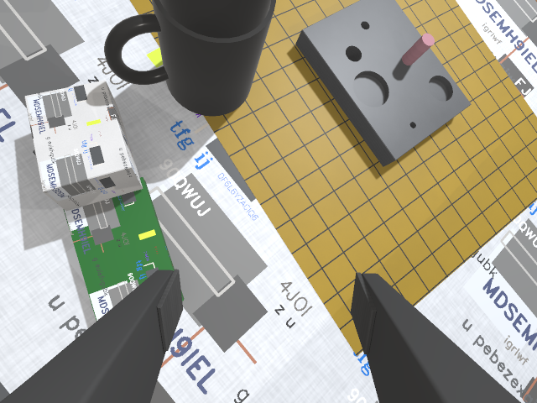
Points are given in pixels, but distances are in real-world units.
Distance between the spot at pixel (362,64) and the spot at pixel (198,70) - 6.3 inches
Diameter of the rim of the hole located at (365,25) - 0.3 inches
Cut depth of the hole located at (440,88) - 0.3 inches
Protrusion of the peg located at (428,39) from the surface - 1.1 inches
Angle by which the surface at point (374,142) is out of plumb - 0 degrees
